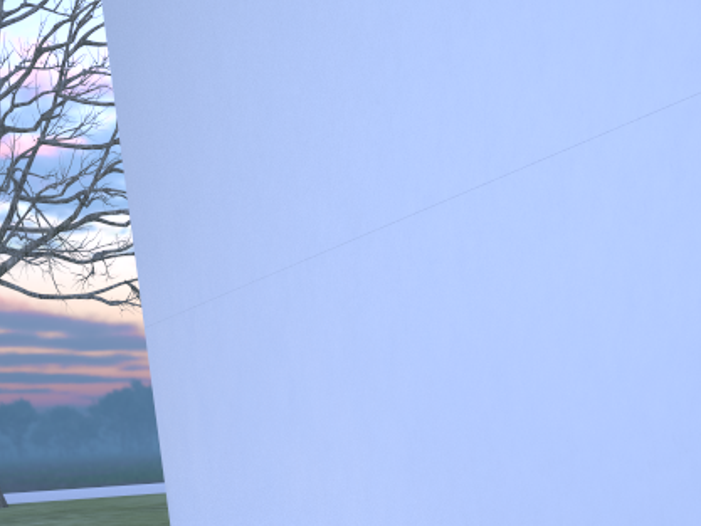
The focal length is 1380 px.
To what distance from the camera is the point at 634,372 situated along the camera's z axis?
13.1 feet

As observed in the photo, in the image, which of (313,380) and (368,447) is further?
(313,380)

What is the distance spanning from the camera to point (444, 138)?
5269 mm

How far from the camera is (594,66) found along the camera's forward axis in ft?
13.9

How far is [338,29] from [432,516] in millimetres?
1892

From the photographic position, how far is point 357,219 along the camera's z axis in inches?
243

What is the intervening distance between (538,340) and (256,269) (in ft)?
10.9

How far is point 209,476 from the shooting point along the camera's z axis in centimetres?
923

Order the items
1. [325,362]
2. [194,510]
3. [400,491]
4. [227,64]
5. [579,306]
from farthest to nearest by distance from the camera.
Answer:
[194,510] → [227,64] → [325,362] → [400,491] → [579,306]

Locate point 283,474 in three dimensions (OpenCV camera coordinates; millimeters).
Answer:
(-373, 999, 7534)

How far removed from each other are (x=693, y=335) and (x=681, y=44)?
0.64 meters

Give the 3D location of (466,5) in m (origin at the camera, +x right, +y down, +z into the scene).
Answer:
(0.38, -0.73, 5.07)

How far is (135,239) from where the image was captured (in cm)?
1074

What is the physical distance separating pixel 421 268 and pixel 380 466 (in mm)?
935

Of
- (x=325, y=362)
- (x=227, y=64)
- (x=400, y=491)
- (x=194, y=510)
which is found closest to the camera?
(x=400, y=491)

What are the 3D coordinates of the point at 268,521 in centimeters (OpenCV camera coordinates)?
(-49, 130, 791)

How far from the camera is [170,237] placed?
379 inches

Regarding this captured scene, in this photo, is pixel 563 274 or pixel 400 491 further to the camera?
pixel 400 491

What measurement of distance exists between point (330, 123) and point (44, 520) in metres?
7.72

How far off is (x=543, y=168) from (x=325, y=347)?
2.35m

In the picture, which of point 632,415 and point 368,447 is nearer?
point 632,415

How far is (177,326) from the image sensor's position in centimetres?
970

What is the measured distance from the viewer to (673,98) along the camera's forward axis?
151 inches
